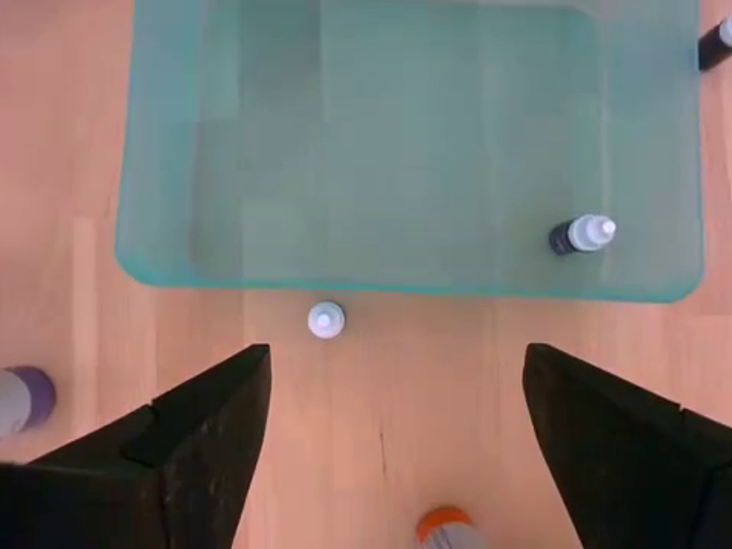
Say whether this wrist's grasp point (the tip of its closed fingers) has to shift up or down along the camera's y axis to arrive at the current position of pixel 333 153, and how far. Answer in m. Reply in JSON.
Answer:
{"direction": "up", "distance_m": 0.089}

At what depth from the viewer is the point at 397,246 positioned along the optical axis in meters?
0.28

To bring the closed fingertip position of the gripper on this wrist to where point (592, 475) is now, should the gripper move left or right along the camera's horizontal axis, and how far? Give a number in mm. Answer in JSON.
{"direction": "right", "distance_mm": 28}

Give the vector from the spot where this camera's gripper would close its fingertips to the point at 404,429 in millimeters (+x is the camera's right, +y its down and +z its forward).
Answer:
(13, 64, 160)

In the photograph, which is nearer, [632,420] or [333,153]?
[632,420]

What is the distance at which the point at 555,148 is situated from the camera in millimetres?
287

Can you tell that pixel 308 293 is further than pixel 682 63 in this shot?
No

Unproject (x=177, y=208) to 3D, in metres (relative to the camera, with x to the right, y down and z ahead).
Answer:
(-0.105, -0.037, 0.274)

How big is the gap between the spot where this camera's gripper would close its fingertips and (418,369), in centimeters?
16.8

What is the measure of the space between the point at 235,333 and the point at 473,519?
16.5cm

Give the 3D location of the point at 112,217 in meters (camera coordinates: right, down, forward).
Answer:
(-0.142, -0.032, 0.273)

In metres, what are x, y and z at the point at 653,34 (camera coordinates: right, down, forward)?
(0.171, -0.143, 0.296)

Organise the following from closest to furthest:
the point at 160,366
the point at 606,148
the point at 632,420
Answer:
the point at 632,420 → the point at 160,366 → the point at 606,148

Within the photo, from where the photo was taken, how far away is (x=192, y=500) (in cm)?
6.6

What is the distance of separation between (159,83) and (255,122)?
60mm

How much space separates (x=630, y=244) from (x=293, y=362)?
0.20 metres

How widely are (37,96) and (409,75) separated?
0.699 feet

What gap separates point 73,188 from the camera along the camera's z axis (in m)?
0.27

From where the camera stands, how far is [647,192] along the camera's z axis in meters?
0.29

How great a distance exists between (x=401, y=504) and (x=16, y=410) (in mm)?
199

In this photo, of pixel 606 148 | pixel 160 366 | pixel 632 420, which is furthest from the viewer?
pixel 606 148

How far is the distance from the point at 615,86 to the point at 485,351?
0.17 metres

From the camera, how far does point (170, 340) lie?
268 mm

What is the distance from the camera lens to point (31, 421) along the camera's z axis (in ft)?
0.80

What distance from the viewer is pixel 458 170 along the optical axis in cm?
28.3

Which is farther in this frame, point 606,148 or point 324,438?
point 606,148

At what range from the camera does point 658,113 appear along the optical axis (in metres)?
0.29
